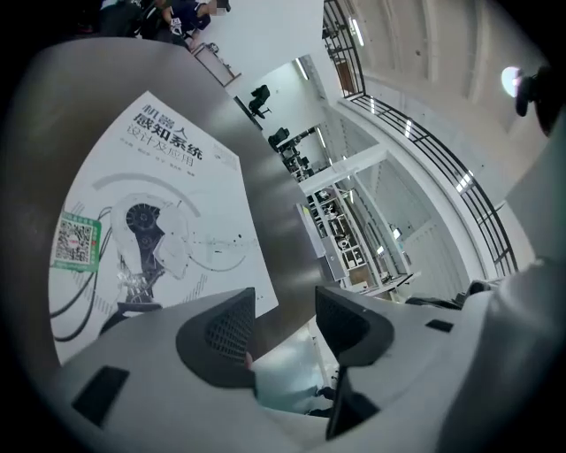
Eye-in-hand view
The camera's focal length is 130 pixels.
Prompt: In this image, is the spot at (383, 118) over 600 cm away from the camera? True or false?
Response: false

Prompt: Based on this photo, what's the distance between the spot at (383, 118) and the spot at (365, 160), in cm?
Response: I'd say 204.2 cm.

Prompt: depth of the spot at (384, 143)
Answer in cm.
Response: 203.2 cm.

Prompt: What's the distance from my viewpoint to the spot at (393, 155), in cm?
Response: 188.5 cm.

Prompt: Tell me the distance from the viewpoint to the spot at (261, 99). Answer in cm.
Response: 312.3 cm or so.

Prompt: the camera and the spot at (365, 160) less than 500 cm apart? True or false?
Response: true

